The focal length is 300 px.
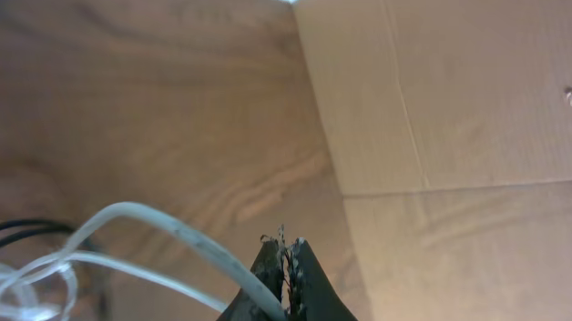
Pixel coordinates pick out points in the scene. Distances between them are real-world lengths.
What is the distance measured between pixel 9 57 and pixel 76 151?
0.308 feet

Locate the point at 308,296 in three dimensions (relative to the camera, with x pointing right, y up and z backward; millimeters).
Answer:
(5, -29, -63)

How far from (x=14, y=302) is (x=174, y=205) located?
0.504 ft

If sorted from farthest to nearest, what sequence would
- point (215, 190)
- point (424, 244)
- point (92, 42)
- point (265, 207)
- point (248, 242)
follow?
point (424, 244) → point (265, 207) → point (248, 242) → point (215, 190) → point (92, 42)

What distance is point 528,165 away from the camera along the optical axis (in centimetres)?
41.5

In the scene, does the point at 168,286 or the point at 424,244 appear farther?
the point at 424,244

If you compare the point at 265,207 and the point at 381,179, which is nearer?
the point at 265,207

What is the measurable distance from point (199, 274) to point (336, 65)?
0.426 meters

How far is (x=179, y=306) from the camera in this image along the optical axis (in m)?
0.330

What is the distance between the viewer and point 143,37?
34.5 cm

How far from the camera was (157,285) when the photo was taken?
1.032ft

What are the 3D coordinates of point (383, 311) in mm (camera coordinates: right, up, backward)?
(204, -318, -622)

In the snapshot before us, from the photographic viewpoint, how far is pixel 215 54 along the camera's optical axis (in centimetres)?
42.4

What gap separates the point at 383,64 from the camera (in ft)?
1.651

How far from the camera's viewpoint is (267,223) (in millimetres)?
451

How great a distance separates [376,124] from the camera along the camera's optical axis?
1.762ft

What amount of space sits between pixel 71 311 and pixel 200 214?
154 millimetres
